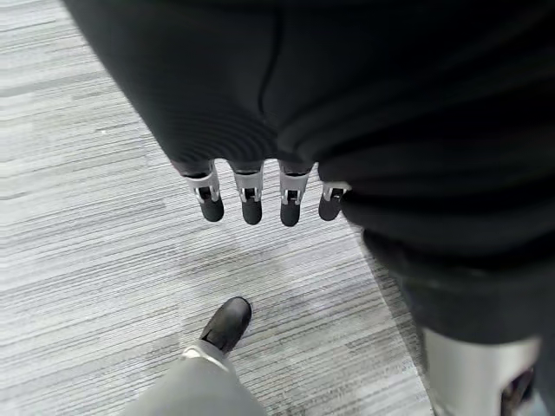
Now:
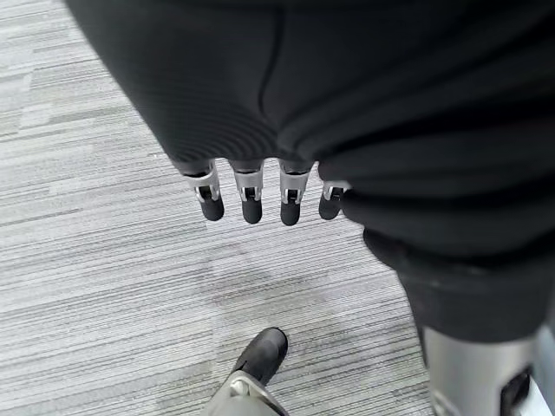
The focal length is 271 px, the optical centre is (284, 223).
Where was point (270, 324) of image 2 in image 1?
[234, 294]
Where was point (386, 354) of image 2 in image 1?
[341, 311]
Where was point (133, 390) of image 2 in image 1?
[102, 367]
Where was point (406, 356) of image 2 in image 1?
[359, 312]
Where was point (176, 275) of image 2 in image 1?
[136, 254]
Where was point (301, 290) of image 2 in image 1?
[262, 261]
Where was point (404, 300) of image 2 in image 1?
[358, 262]
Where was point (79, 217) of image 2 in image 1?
[25, 201]
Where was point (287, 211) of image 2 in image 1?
on the gripper
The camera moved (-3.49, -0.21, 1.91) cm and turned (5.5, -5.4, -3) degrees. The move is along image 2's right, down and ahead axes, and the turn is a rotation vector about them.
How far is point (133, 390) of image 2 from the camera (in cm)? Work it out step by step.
Same point in image 1: (102, 367)
Lens distortion: small
Corrected for the turn = (102, 367) rotated by (-5.5, 5.4, 3) degrees = (121, 383)
Disparity in x = 121 - 133 = -12 px
Pixels from centre = 121 - 284 = -163 px
Depth = (focal length * move right - pixels from centre * move ahead) / disparity = (271 * (-3.49) - (-163) * 1.91) / (-12) = (-945.79 - (-311.33)) / (-12) = -634.46 / (-12) = 52.9 cm
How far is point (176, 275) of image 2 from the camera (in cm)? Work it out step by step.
Same point in image 1: (136, 254)
Lens distortion: small
Corrected for the turn = (136, 254) rotated by (-5.5, 5.4, 3) degrees = (164, 272)
Disparity in x = 164 - 176 = -12 px
Pixels from centre = 164 - 284 = -120 px
Depth = (focal length * move right - pixels from centre * move ahead) / disparity = (271 * (-3.49) - (-120) * 1.91) / (-12) = (-945.79 - (-229.2)) / (-12) = -716.59 / (-12) = 59.7 cm
